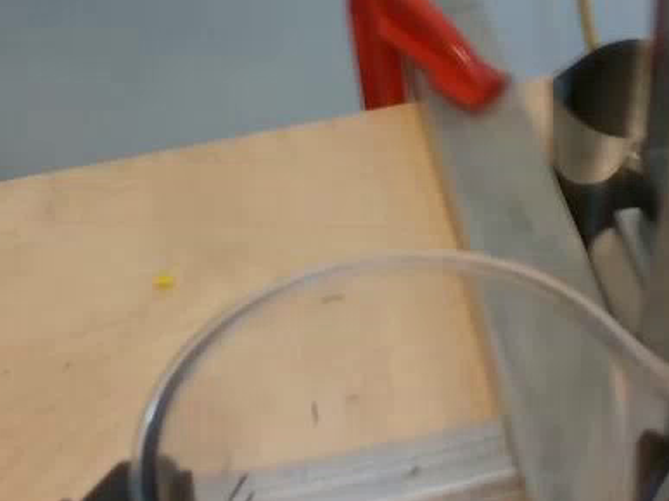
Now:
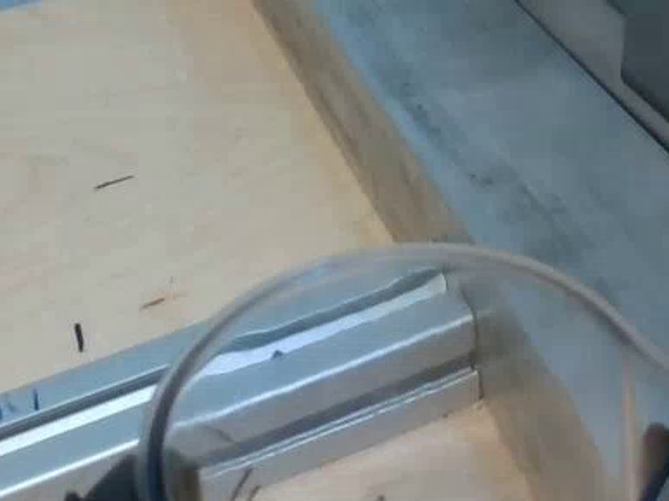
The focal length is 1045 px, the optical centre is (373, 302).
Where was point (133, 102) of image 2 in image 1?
[346, 234]
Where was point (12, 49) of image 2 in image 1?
[268, 170]
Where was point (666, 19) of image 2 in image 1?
[658, 331]
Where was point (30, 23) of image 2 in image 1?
[279, 147]
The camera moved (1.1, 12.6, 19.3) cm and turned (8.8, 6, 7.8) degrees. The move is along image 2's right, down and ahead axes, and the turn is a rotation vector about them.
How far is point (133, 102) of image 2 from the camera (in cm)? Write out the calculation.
Match in image 1: (346, 234)
Lens distortion: small
With the camera's turn undone = (346, 234) rotated by (-8.8, -6, -7.8) degrees = (238, 406)
Shift in y = 406 − 102 = 304 px
Pixels from centre = 406 − 302 = 104 px
Depth = (focal length × move down − pixels from centre × move ahead) / shift = (1045 × 12.6 − 104 × 19.3) / 304 = (13167 − 2007.2) / 304 = 11159.8 / 304 = 36.7 cm
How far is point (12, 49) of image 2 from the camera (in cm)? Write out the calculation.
Match in image 1: (268, 170)
Lens distortion: small
With the camera's turn undone = (268, 170) rotated by (-8.8, -6, -7.8) degrees = (151, 353)
Shift in y = 353 − 49 = 304 px
Pixels from centre = 353 − 302 = 51 px
Depth = (focal length × move down − pixels from centre × move ahead) / shift = (1045 × 12.6 − 51 × 19.3) / 304 = (13167 − 984.3) / 304 = 12182.7 / 304 = 40.1 cm
